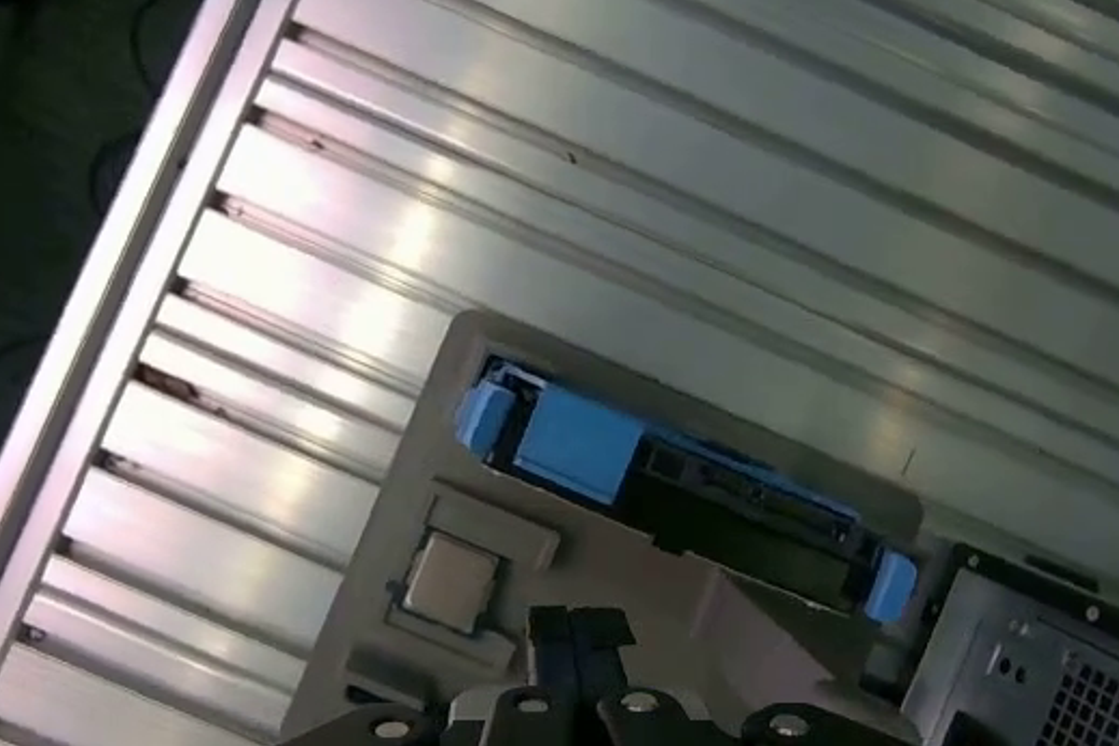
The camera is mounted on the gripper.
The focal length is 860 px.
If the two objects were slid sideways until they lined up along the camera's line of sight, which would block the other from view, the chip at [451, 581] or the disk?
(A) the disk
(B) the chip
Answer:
(A) the disk
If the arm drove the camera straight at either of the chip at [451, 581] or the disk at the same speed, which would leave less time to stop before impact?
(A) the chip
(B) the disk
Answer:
(B) the disk
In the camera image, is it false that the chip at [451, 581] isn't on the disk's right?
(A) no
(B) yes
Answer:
(A) no
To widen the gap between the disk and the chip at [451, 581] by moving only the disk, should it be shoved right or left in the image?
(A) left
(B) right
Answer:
(B) right
